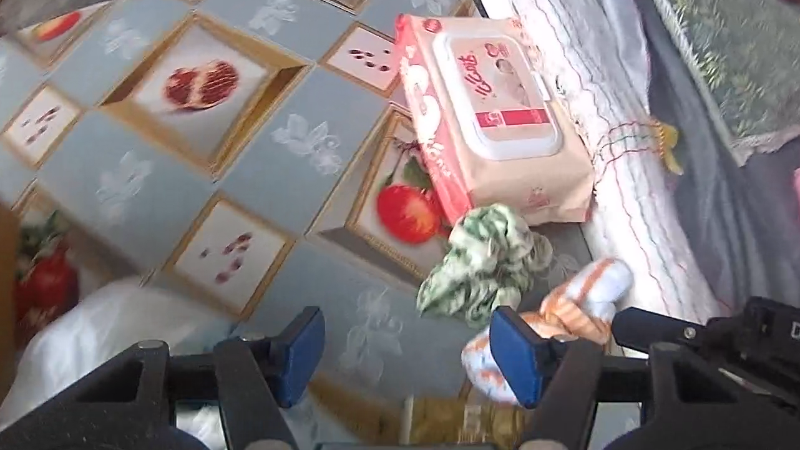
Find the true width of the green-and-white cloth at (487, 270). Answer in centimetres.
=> 7.7 centimetres
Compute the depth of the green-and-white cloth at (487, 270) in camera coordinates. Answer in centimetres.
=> I'd estimate 26.8 centimetres.
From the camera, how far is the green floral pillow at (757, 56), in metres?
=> It's roughly 0.437 metres from the lens.
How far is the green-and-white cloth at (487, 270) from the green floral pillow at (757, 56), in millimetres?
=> That's roughly 486 millimetres.
